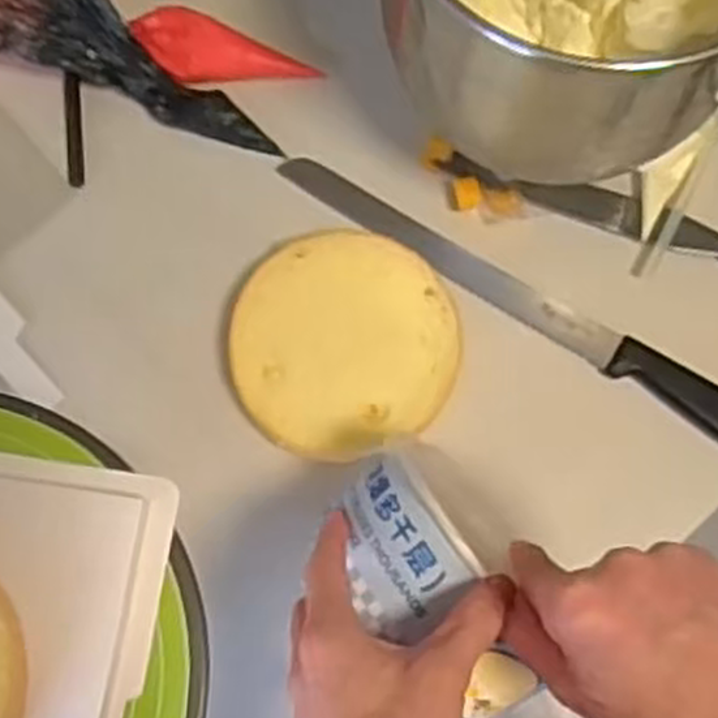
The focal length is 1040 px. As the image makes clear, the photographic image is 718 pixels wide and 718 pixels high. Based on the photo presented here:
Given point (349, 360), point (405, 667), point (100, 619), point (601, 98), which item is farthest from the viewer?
point (349, 360)

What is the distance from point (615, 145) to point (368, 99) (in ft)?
0.626

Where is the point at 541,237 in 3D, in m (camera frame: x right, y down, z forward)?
(0.122, -0.080, 0.698)

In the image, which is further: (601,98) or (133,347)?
(133,347)

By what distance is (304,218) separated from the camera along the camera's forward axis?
711 millimetres

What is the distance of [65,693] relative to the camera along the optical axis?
0.492 m

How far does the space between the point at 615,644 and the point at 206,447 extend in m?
0.354

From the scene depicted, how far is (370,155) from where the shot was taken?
714 mm

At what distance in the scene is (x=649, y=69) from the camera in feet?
1.841

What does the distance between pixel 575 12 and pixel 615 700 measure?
16.03 inches

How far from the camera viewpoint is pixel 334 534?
0.502 m

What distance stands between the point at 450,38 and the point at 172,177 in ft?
0.737

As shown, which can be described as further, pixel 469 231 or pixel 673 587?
pixel 469 231

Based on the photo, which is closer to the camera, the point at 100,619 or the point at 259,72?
the point at 100,619

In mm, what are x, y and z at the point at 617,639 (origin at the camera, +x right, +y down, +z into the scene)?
(101, 110, 397)

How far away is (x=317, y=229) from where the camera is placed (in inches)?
27.88

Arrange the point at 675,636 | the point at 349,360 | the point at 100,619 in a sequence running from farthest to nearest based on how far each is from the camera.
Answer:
1. the point at 349,360
2. the point at 100,619
3. the point at 675,636

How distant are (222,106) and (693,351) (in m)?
0.357

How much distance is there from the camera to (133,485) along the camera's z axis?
518 mm

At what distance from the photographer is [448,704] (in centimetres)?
42.1

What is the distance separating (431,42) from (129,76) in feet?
0.745

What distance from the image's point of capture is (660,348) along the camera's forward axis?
27.05 inches

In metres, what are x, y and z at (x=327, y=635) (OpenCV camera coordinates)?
(-0.014, 0.123, 0.453)
